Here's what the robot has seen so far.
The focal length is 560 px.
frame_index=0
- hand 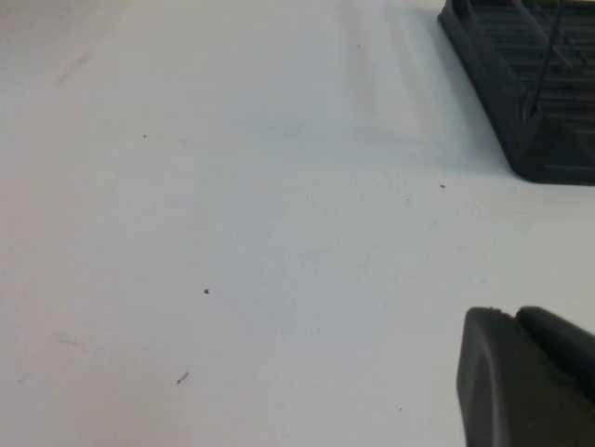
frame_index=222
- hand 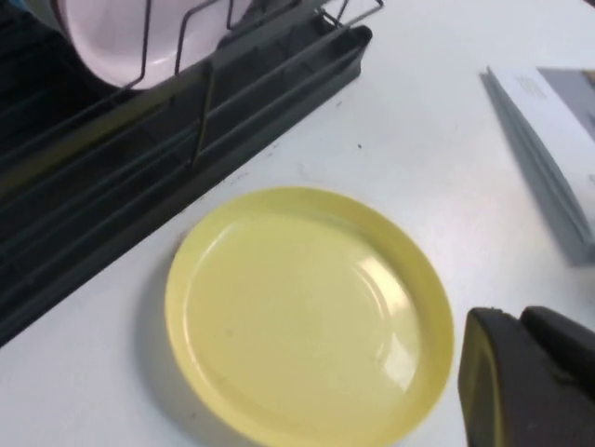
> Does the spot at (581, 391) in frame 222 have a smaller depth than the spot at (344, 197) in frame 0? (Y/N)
Y
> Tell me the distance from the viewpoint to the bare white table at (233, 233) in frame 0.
Roughly 0.347 m
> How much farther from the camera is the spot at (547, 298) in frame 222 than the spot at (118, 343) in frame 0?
0.117 m
